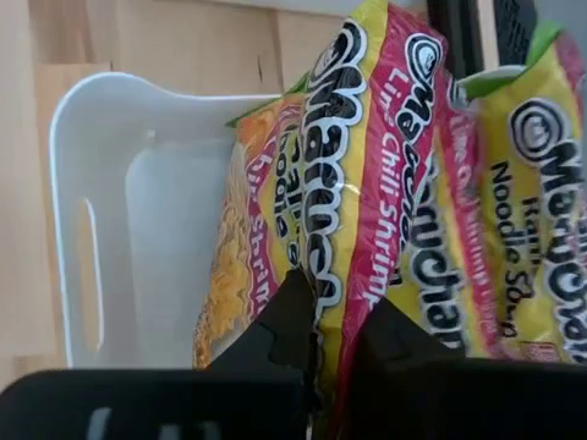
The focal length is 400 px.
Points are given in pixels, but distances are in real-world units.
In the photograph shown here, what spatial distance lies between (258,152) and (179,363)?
13.0 cm

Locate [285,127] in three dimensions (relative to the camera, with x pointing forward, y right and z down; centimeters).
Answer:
(12.7, -0.3, -3.0)

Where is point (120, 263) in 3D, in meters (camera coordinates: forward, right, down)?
(0.203, -0.091, 0.023)

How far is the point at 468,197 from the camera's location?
5.69 inches

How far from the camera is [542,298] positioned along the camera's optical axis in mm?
138

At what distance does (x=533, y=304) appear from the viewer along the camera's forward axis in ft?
0.455

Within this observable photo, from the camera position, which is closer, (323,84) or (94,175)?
(323,84)

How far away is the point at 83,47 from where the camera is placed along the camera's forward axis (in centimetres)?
20.2

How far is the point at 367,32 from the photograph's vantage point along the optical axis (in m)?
0.099

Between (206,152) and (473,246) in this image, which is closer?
(473,246)

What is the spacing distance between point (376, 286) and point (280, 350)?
0.089 feet

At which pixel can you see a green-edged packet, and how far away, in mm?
(350, 264), 82 mm

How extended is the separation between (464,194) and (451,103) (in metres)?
0.033

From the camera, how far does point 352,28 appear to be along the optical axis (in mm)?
100

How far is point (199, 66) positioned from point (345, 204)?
166 mm

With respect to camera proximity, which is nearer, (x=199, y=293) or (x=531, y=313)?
(x=531, y=313)

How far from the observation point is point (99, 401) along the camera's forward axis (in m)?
0.034

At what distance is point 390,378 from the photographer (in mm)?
59
